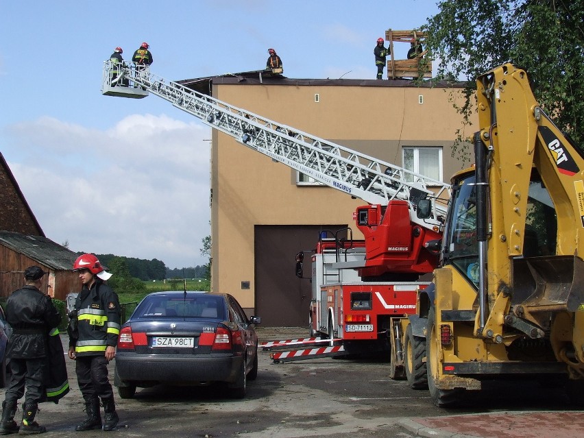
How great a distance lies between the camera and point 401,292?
46.0ft

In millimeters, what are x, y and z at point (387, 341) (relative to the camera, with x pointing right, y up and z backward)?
(1776, -2279, -14680)

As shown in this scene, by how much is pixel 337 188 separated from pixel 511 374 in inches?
465

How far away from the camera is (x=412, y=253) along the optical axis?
15.0 meters

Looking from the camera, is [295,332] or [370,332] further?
[295,332]

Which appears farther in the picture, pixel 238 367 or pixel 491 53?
pixel 491 53

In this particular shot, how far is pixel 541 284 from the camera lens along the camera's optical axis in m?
7.86

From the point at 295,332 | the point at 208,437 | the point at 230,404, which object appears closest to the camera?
the point at 208,437

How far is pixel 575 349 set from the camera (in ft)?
25.0

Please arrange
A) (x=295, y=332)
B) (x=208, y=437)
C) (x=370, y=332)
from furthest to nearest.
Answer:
(x=295, y=332) → (x=370, y=332) → (x=208, y=437)

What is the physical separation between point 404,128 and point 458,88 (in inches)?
84.9

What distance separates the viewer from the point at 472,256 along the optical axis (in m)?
8.60

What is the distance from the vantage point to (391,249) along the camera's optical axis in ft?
48.9

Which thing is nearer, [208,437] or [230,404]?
[208,437]

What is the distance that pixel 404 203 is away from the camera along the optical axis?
15062mm

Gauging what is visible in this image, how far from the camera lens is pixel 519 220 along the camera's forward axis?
25.2ft

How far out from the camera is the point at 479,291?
7816 millimetres

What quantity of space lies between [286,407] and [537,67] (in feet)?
24.8

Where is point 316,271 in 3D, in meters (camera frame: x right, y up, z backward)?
(0.55, -1.20, -17.94)

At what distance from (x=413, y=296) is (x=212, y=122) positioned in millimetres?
10896

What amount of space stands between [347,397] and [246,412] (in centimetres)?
171

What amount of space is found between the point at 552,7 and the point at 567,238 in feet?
24.3

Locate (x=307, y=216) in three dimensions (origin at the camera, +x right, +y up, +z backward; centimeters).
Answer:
(50, 7, -2544)
